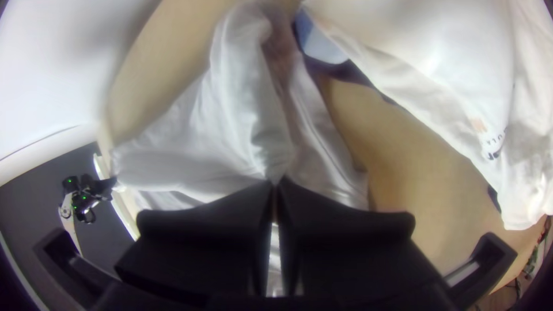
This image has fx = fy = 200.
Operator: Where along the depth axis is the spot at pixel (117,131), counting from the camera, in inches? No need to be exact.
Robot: 15 in
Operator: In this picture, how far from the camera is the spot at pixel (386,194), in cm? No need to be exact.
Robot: 17 cm
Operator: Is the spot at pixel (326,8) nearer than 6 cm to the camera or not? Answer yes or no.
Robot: No
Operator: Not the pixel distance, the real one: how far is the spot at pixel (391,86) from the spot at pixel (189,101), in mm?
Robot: 214 mm
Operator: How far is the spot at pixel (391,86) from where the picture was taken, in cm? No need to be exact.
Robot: 10 cm
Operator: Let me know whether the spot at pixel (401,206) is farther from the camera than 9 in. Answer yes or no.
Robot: No
